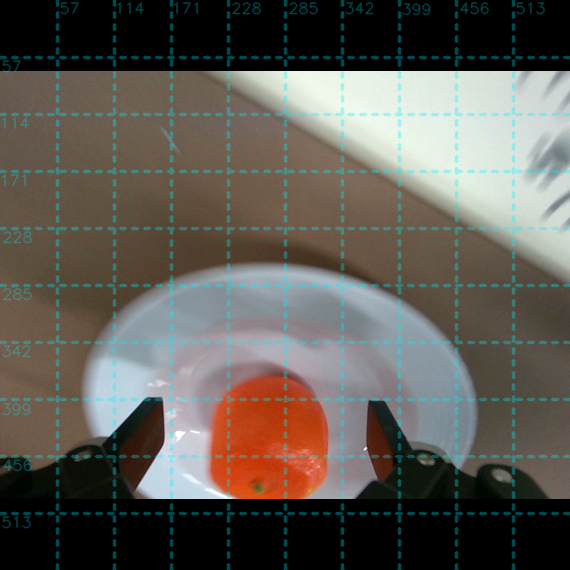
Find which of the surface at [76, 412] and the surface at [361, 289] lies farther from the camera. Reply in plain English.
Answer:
Between the surface at [361, 289] and the surface at [76, 412], the one that lies farther from the camera is the surface at [76, 412].
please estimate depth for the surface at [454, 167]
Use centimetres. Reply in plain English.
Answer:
The surface at [454, 167] appears at a camera distance of 15.5 cm.
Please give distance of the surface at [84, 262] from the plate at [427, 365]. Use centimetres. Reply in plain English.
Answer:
The real-world distance between the surface at [84, 262] and the plate at [427, 365] is approximately 19.7 cm.
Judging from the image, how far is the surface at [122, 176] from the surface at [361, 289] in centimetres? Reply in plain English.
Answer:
Going straight from the surface at [122, 176] to the surface at [361, 289] covers 12.9 cm.
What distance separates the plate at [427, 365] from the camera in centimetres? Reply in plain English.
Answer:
From where the picture was taken, the plate at [427, 365] is about 18.6 cm away.
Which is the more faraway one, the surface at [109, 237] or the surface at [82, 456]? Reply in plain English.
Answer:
As for the surface at [109, 237] and the surface at [82, 456], the farther away is the surface at [109, 237].
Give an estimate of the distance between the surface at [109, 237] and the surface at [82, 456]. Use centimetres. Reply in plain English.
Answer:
The real-world distance between the surface at [109, 237] and the surface at [82, 456] is approximately 11.6 cm.
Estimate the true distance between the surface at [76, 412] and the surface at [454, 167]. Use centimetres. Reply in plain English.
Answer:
The 3D distance between the surface at [76, 412] and the surface at [454, 167] comes to 28.3 cm.
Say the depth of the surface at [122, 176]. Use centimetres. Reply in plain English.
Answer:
From where the picture was taken, the surface at [122, 176] is about 16.7 cm away.
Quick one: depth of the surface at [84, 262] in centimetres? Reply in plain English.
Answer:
The surface at [84, 262] has a depth from the camera of 19.1 cm.
